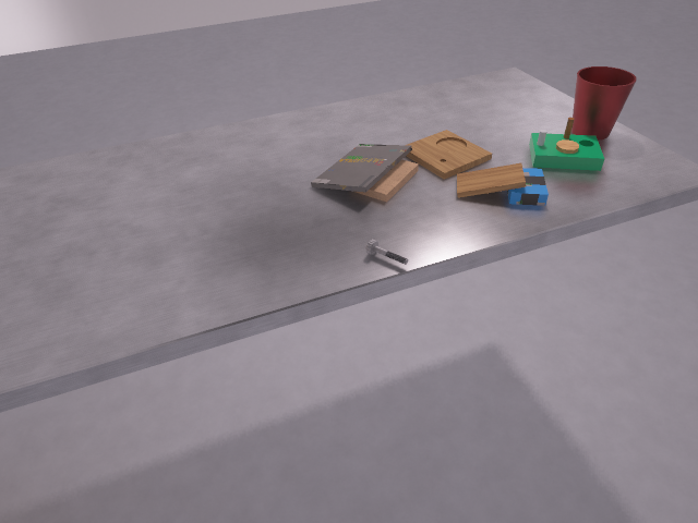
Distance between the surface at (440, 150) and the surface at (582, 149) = 8.6 inches
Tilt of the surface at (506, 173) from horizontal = 15 degrees
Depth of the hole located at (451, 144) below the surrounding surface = 0.2 inches
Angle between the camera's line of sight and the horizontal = 40 degrees
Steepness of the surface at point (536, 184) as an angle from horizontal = 0 degrees
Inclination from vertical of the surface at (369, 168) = 78 degrees
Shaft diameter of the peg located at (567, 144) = 1.3 inches
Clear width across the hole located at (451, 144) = 2.0 inches
